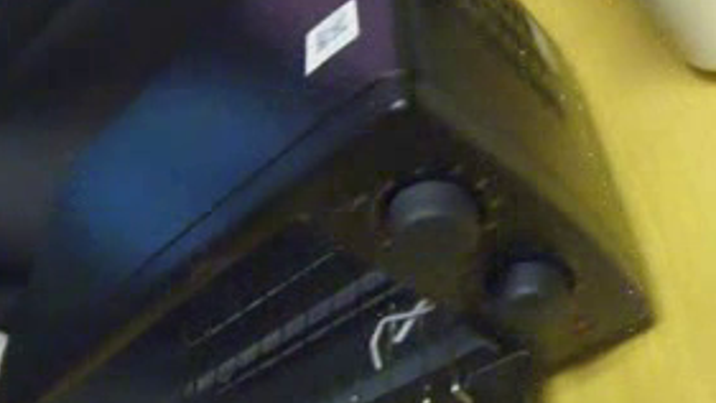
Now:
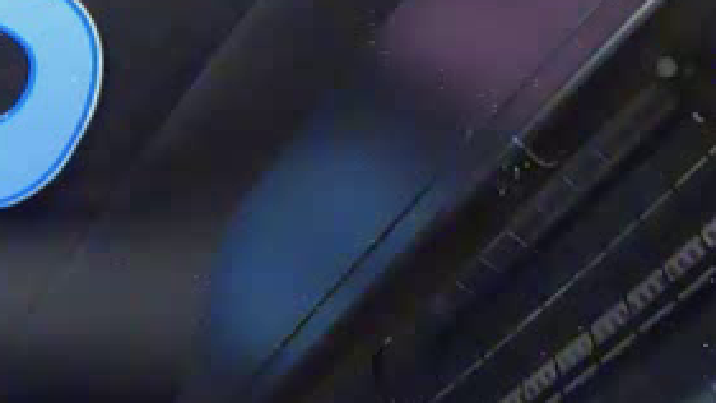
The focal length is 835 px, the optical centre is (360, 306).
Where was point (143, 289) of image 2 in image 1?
[4, 182]
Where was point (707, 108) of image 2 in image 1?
[334, 237]
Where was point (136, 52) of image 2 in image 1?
out of view
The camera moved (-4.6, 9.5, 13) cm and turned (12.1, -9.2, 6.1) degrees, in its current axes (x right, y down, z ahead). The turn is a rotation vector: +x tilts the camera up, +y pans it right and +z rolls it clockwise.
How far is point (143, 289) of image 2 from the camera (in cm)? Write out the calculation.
In image 1: (4, 182)
Lens distortion: too large to triangulate
Depth by eye ≈ 90.5 cm
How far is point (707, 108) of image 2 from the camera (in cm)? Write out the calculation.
In image 1: (334, 237)
Lens distortion: too large to triangulate
Depth by eye ≈ 19.4 cm
